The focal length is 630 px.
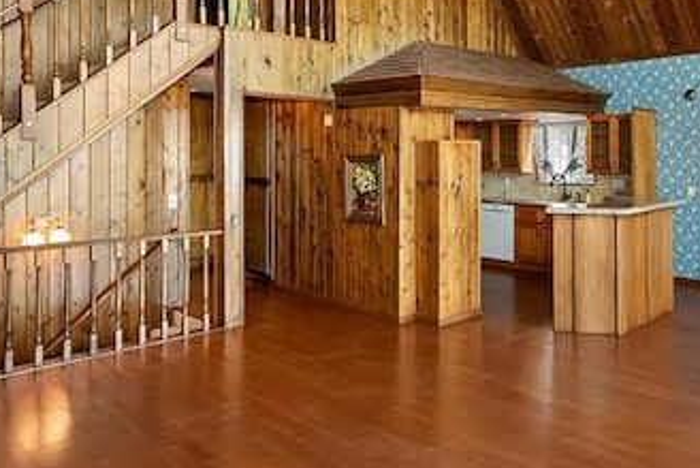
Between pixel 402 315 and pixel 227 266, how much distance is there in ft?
5.58

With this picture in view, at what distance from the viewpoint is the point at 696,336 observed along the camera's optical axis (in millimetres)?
5401

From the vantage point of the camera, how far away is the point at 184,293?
5889 millimetres

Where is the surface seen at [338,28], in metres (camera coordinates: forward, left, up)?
(6.60, 0.11, 2.22)

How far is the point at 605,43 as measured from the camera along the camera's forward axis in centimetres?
778

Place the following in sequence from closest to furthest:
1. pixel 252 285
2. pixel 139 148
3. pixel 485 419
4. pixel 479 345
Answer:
pixel 485 419
pixel 479 345
pixel 139 148
pixel 252 285

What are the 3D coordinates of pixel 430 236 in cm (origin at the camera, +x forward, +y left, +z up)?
(609, -80, 0)

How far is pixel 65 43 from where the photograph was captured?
5919mm

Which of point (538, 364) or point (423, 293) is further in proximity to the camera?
point (423, 293)

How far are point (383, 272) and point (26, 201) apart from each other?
329cm

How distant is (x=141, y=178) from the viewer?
6.61 metres

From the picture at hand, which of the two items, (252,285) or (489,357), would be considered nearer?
(489,357)

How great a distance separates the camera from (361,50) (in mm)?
6821

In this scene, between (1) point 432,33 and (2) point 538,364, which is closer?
(2) point 538,364

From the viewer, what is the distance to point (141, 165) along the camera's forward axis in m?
6.60

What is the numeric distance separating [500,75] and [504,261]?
3.02 m

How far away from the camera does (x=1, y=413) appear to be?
4.20 meters

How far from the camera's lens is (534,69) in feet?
26.0

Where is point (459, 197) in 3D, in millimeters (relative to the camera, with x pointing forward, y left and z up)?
(6118, -1105, 373)

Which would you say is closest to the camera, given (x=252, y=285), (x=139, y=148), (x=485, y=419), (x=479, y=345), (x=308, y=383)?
(x=485, y=419)

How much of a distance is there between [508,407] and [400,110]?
3.02m

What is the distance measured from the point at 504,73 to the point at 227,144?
11.1 ft

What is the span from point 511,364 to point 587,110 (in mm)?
4432
